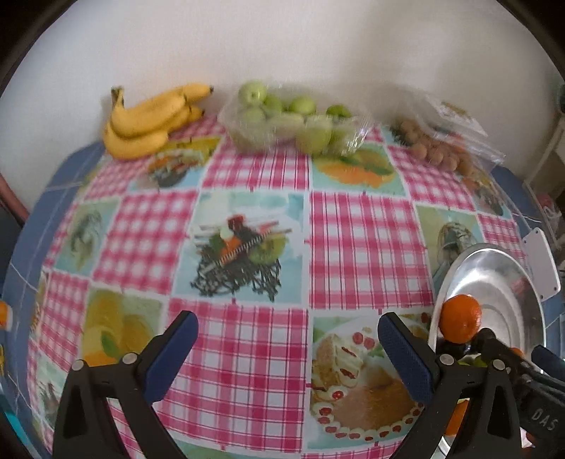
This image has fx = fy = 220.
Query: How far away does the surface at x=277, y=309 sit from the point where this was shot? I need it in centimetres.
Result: 17.0 cm
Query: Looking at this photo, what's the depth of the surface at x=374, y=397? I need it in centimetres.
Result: 13.3 cm
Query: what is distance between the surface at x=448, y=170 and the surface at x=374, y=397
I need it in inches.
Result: 13.2 in
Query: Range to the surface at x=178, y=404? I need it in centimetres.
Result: 12.8 cm
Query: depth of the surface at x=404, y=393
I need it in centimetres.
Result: 13.2 cm
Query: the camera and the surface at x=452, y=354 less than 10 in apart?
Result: yes
